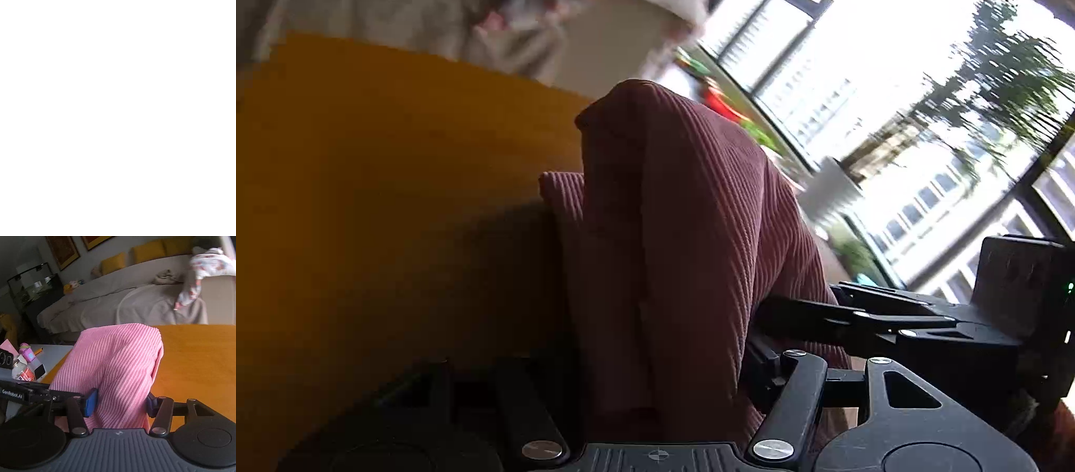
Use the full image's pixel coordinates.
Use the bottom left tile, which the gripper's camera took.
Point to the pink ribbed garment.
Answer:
(118, 363)

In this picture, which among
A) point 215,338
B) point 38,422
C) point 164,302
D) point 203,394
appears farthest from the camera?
point 164,302

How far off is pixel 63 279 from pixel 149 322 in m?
2.32

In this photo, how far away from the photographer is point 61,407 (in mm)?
78

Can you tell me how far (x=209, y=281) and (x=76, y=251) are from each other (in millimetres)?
2141

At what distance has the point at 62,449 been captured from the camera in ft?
0.14

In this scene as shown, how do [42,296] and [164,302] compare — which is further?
[42,296]

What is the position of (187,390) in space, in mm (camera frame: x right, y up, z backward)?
(96, -50, -166)

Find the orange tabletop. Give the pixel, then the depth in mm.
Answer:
(208, 363), 186 mm

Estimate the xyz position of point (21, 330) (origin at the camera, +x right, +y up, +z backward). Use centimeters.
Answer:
(-191.2, 47.7, -215.5)

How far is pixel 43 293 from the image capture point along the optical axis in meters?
2.26

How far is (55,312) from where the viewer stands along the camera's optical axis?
2067 millimetres

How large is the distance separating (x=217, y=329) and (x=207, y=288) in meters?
0.48

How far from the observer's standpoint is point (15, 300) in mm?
2016

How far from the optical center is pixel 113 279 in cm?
157.5

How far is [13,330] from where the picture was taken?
1793 millimetres

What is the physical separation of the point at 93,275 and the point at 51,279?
1.18 metres

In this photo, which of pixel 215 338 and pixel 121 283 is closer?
pixel 215 338

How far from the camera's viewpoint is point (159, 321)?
0.86m
